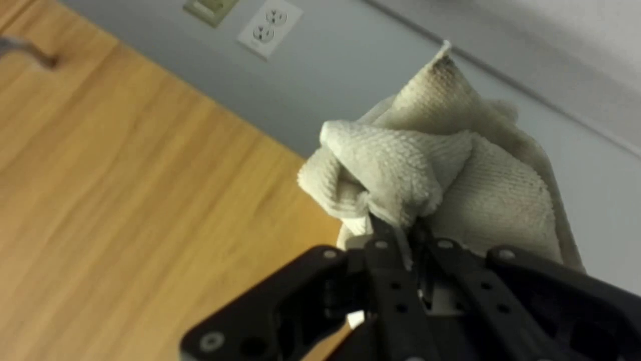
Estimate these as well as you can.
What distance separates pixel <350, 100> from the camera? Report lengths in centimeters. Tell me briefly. Pixel <350, 100> lies at roughly 60 centimeters from the camera.
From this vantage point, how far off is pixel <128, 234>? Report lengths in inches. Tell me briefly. Along the camera's viewing axis, pixel <128, 234> is 7 inches out.
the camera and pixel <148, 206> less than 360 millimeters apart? Yes
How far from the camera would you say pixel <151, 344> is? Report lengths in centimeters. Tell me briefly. The distance from the camera to pixel <151, 344> is 17 centimeters.
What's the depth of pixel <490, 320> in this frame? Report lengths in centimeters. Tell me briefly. The z-distance from the camera to pixel <490, 320> is 8 centimeters.
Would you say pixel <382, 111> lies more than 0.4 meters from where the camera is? No
